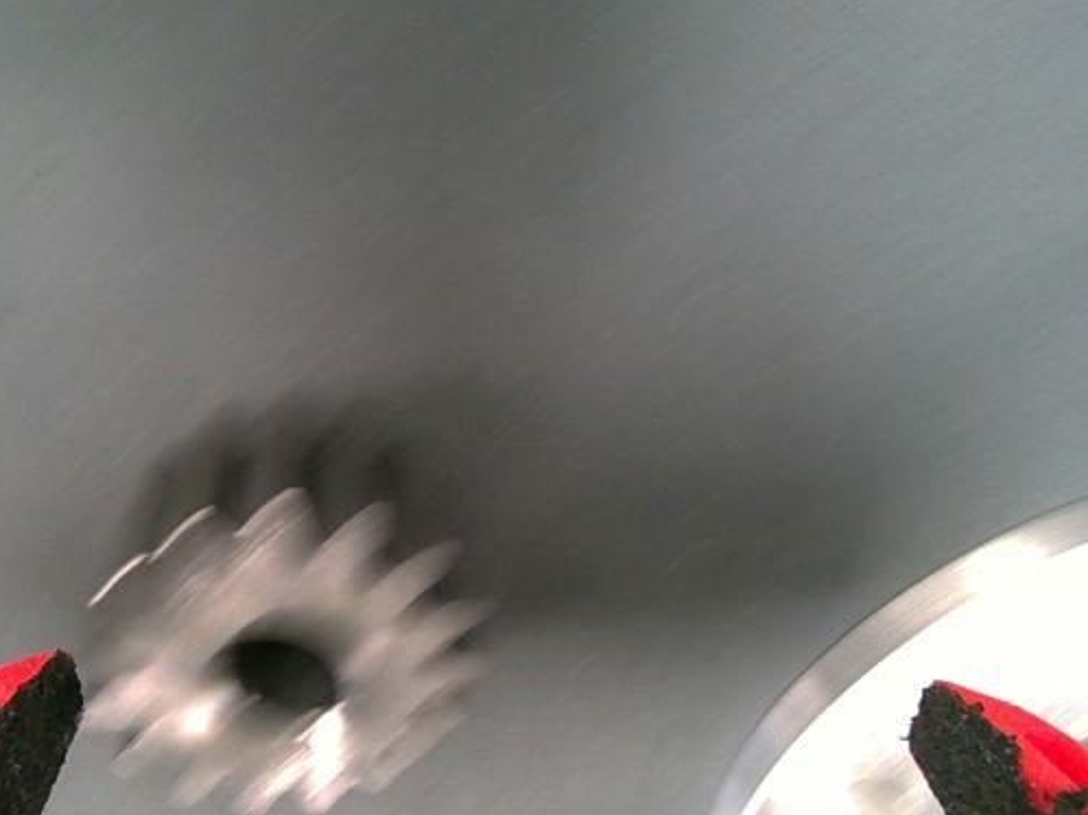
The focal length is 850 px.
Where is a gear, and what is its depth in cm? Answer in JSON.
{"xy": [267, 693], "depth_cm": 10.8}
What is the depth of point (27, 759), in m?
0.084
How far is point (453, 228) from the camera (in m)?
0.090
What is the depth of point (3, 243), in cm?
8.6
